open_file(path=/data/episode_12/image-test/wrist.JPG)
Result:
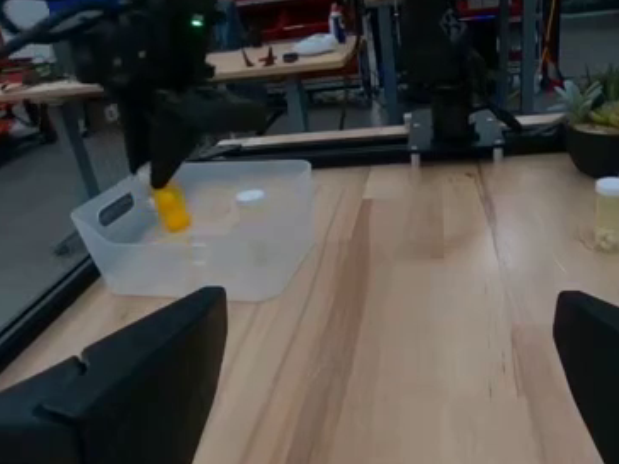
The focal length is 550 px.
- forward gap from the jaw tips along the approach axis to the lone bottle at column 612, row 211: 0.346 m.
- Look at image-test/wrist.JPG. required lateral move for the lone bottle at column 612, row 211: Right.
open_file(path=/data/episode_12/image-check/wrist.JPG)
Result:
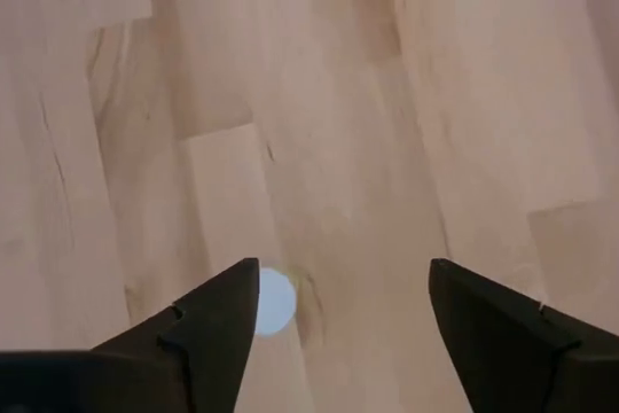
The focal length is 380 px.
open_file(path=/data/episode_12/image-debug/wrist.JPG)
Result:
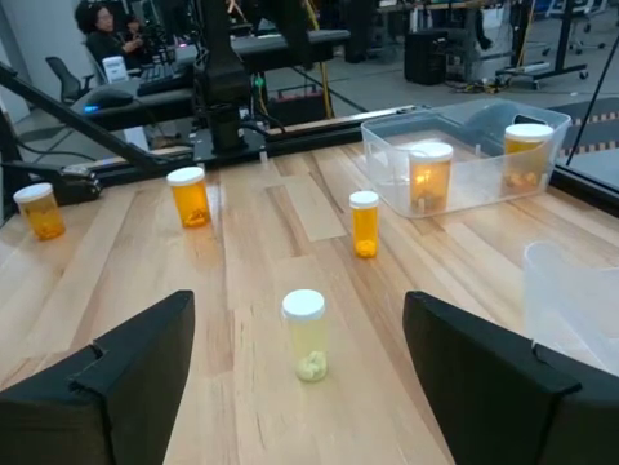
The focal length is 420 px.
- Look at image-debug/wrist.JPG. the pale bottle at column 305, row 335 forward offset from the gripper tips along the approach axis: 0.139 m.
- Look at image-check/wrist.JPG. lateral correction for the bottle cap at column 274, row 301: Left.
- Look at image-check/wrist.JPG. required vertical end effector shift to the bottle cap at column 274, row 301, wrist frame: Down 0.032 m.
